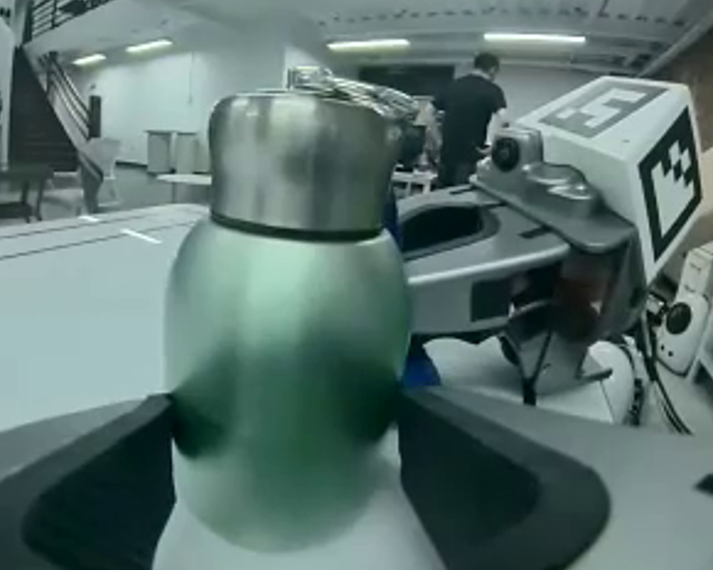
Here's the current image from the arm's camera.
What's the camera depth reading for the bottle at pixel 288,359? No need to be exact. 3 in
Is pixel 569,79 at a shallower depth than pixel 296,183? No
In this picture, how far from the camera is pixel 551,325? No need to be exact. 7 in
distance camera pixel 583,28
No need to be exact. 131 in
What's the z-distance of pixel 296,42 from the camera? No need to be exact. 159 in
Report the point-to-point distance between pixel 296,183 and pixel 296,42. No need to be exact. 199 in
